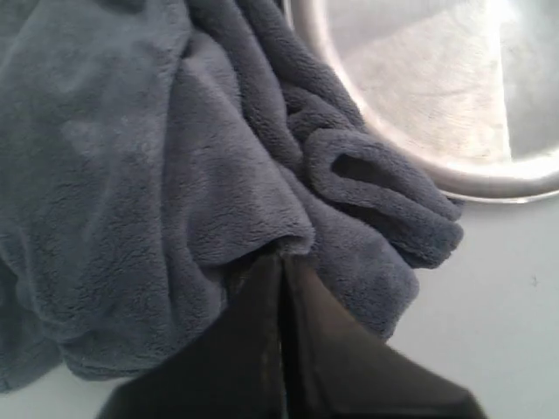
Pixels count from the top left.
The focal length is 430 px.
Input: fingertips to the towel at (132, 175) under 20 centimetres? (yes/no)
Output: yes
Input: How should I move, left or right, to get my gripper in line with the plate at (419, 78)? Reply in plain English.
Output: Horizontally, the plate at (419, 78) is offset from the gripper to the right.
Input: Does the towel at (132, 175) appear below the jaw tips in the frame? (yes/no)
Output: No.
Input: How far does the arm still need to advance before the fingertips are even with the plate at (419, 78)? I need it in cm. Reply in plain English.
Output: Along where the gripper points, the separation between its tips and the plate at (419, 78) is 17.7 centimetres.
